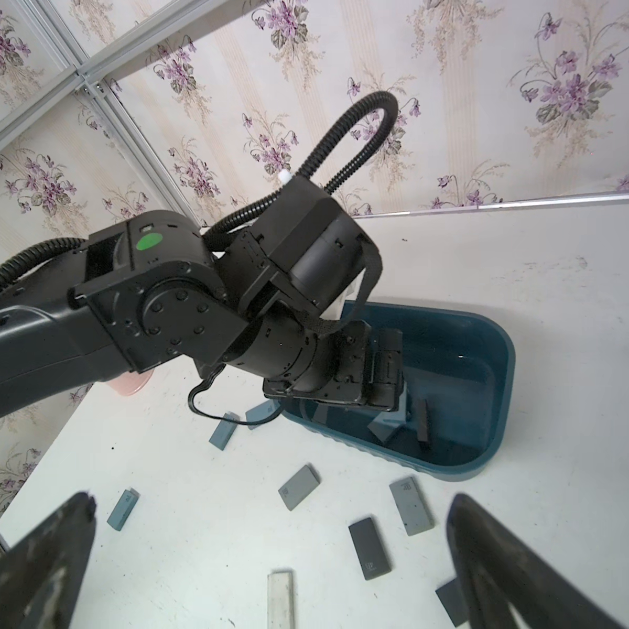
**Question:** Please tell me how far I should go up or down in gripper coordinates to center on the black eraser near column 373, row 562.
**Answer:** Down by 26 centimeters

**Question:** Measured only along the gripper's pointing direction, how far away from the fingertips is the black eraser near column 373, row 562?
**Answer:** 14 centimeters

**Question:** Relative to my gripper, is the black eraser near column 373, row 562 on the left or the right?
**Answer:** Right

